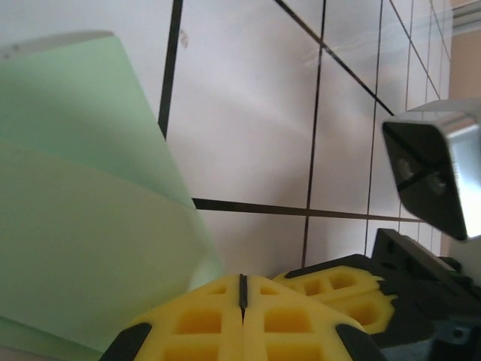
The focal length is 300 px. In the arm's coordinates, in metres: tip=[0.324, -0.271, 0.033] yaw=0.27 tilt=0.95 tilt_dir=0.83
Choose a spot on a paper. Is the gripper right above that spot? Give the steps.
Paper: pixel (75, 210)
Spot straight below the gripper: (195, 275)
Error right in the image ≈ -0.041 m
Error up in the image ≈ 0.027 m
Image right, in the arm's axes = (cos(yaw), sin(yaw)) = (cos(0.27), sin(0.27)) = (0.964, 0.267)
Image up, in the arm's axes = (-sin(yaw), cos(yaw)) = (-0.267, 0.964)
Move = error right * image right + error up * image up = -0.041 * (0.964, 0.267) + 0.027 * (-0.267, 0.964) = (-0.047, 0.015) m
Target = tip + move = (0.324, -0.271) + (-0.047, 0.015) = (0.277, -0.256) m
Distance to move = sqrt((-0.047)^2 + 0.015^2) = 0.049 m
Lined up (within 0.02 m)? 0.049 >= 0.02, so no
